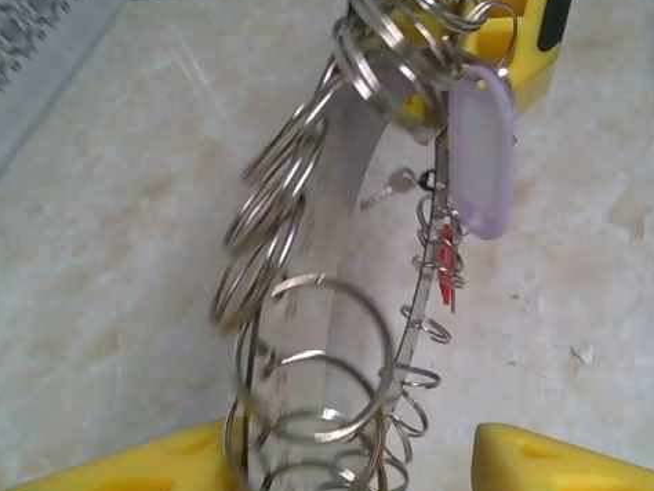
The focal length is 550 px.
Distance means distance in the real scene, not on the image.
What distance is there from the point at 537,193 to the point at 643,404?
16.5 cm

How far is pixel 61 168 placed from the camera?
1.957 ft

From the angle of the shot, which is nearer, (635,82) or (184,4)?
(635,82)

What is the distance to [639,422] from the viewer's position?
0.947 feet

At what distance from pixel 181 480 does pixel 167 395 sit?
34.6cm

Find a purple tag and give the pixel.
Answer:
(482,149)

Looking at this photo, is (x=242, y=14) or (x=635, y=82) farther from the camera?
(x=242, y=14)

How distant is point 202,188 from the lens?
1.676 ft

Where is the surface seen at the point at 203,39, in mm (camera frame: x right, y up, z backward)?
(-148, 249, -665)

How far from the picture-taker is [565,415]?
0.995 ft

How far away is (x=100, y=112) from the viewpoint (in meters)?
0.639

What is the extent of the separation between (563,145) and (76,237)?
440 mm

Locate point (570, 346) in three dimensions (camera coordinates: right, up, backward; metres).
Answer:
(0.150, -0.063, -0.324)

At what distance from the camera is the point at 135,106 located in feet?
2.041

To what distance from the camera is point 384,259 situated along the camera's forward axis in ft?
1.322

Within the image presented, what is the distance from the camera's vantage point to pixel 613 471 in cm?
7.0

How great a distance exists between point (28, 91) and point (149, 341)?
439mm
